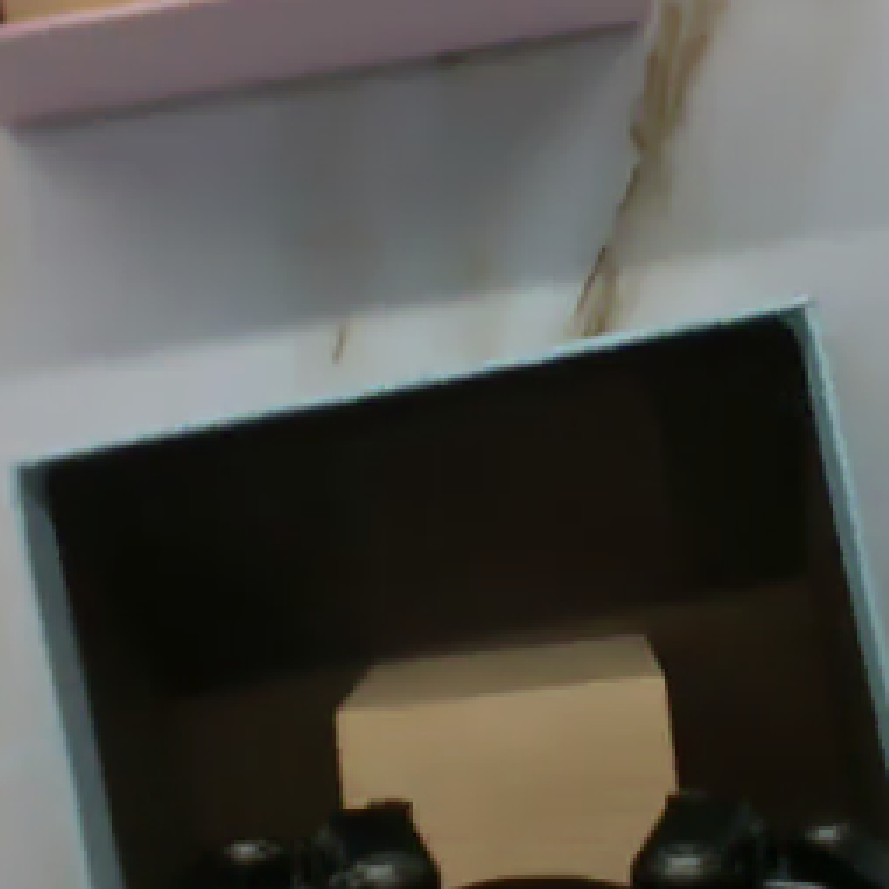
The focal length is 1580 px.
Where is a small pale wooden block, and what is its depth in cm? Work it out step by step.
Position in the image: (509, 736)
Edges: (343, 789), (673, 753)
Span in the image = √((673 - 343)² + (789 - 753)²) = 332 px
Actual span ≈ 5.9 cm
Distance from the camera = focal length × actual span / span in the image = 1580 × 5.9 / 332 = 28.1 cm
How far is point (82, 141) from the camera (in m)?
0.35
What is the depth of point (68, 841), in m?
0.34
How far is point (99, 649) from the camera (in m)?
0.31
